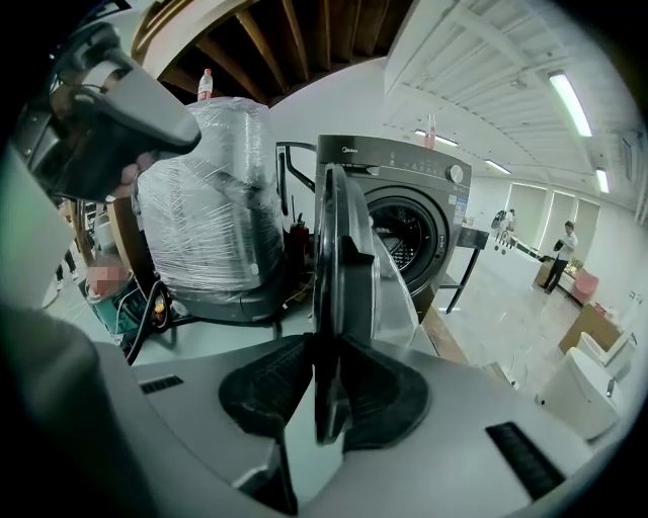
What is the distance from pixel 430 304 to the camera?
2.210ft

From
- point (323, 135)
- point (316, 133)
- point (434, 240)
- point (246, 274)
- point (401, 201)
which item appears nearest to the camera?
point (323, 135)

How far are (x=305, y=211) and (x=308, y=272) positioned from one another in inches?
21.70

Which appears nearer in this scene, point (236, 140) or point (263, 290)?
point (236, 140)

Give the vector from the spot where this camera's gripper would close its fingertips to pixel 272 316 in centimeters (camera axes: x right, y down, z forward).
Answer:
(-29.8, 25.6, 69.3)

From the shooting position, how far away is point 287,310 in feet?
2.856

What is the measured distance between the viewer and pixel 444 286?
3.590 feet

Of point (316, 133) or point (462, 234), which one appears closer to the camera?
point (462, 234)

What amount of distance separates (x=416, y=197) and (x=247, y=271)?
72.1 centimetres

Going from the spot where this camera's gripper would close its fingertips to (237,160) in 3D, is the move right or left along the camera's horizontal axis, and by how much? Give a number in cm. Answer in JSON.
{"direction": "left", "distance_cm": 33.6}

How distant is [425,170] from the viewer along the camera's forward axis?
1.355ft

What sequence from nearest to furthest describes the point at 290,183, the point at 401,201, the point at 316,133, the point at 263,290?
the point at 401,201 → the point at 263,290 → the point at 290,183 → the point at 316,133

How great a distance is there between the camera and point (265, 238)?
2.230 ft

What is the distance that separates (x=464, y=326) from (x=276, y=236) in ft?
5.858

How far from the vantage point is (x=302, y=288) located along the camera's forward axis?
104.4 centimetres

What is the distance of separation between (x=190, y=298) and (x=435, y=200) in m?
1.168

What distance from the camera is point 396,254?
69.7 centimetres

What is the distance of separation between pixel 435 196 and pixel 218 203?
0.784 meters

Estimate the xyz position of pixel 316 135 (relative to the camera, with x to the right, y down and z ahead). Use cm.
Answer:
(-12.4, -139.9, 141.5)

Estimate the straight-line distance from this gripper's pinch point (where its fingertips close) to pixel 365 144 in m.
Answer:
0.522

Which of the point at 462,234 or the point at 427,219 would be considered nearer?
the point at 427,219

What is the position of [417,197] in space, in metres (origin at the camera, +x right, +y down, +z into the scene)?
(0.310, -0.218, 0.461)

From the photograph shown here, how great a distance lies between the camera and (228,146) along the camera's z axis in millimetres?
428

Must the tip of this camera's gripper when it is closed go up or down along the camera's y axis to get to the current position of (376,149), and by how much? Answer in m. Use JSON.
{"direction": "up", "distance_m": 0.400}

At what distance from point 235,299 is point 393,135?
498.1cm

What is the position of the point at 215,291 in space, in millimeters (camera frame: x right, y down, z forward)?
(-521, 144, 610)

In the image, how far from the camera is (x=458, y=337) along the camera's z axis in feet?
3.287
